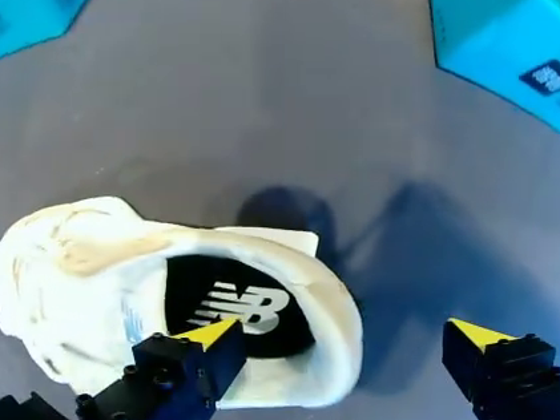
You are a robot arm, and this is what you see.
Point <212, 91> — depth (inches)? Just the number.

8.0

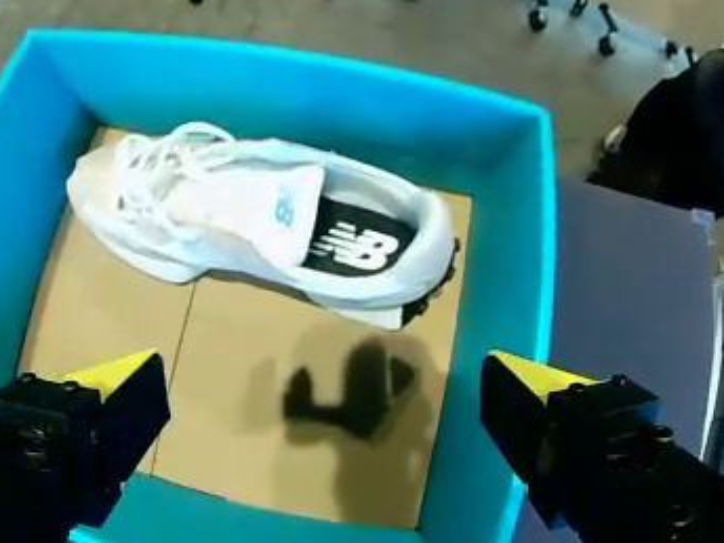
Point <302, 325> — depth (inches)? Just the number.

13.3

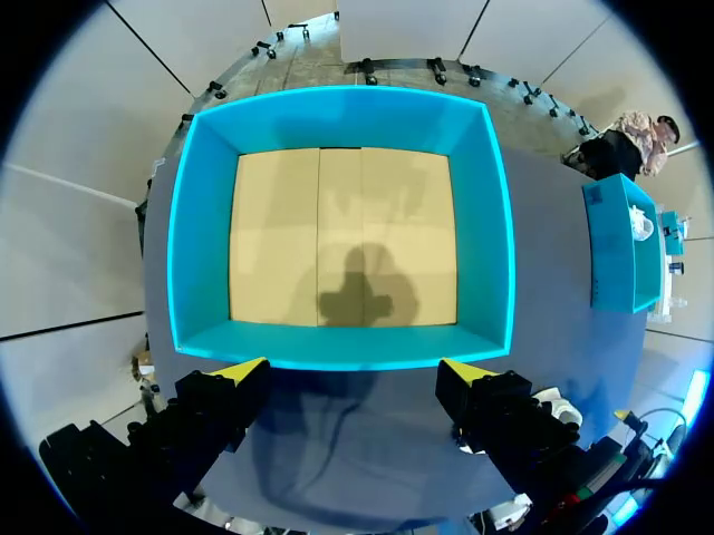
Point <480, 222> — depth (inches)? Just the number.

10.4

